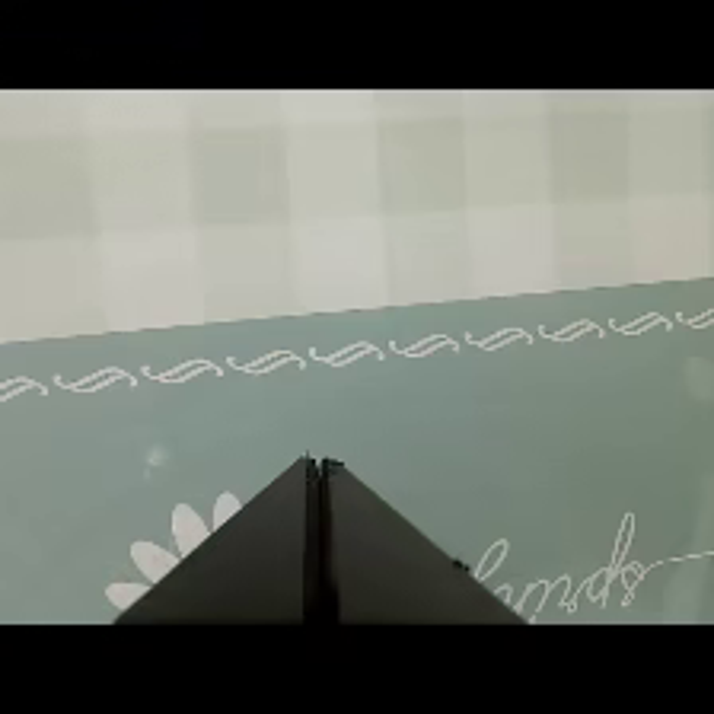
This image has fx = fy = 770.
Input: please estimate depth for pixel x=49, y=125
Output: About 0.298m.
Input: please estimate depth for pixel x=349, y=419
Output: About 0.331m.
Input: please estimate depth for pixel x=27, y=588
Output: About 0.309m.
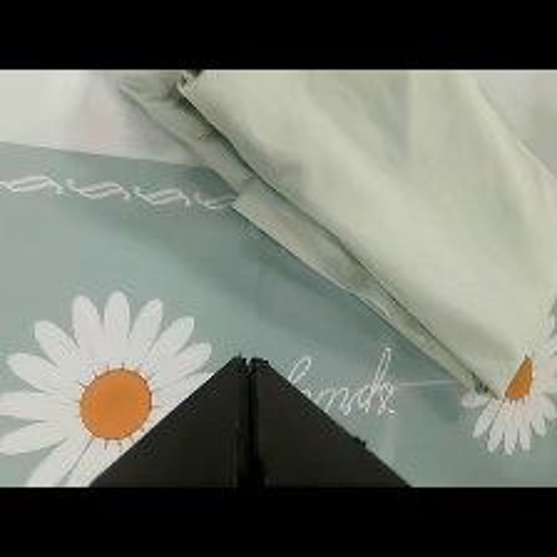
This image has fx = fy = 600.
Input: please estimate depth for pixel x=150, y=227
Output: About 0.323m.
Input: please estimate depth for pixel x=361, y=436
Output: About 0.395m.
Input: please estimate depth for pixel x=414, y=289
Output: About 0.396m.
